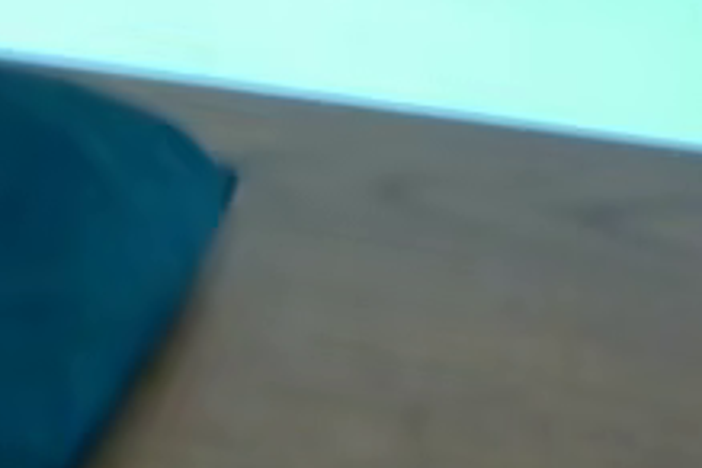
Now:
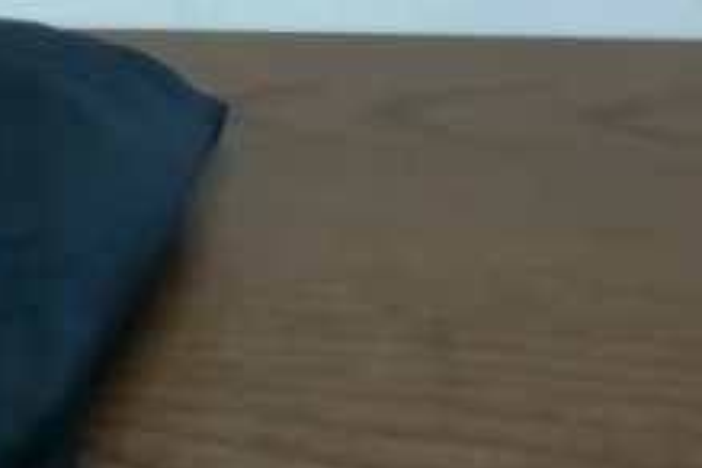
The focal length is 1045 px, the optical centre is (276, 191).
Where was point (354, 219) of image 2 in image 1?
[347, 294]
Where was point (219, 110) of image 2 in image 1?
[231, 179]
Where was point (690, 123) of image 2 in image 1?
[672, 231]
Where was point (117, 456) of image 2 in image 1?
out of view
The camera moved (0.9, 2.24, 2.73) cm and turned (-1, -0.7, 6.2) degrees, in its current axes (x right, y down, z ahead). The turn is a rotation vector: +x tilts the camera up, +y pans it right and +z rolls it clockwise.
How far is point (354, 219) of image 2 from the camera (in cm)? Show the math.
Match in image 1: (347, 294)
Lens distortion: small
Without the rotation = (347, 294) rotated by (1, 0.7, -6.2) degrees = (369, 267)
Disparity in y = 267 − 219 = 48 px
Pixels from centre = 267 − 191 = 76 px
Depth = (focal length × move down − pixels from centre × move ahead) ÷ disparity = (1045 × 2.24 − 76 × 2.73) ÷ 48 = (2340.8 − 207.48) ÷ 48 = 2133.32 ÷ 48 = 44.4 cm
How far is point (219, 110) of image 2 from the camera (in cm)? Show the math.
Match in image 1: (231, 179)
Lens distortion: small
Without the rotation = (231, 179) rotated by (1, 0.7, -6.2) degrees = (242, 165)
Disparity in y = 165 − 110 = 55 px
Pixels from centre = 165 − 191 = -26 px
Depth = (focal length × move down − pixels from centre × move ahead) ÷ disparity = (1045 × 2.24 − (-26) × 2.73) ÷ 55 = (2340.8 − (-70.98)) ÷ 55 = 2411.78 ÷ 55 = 43.9 cm
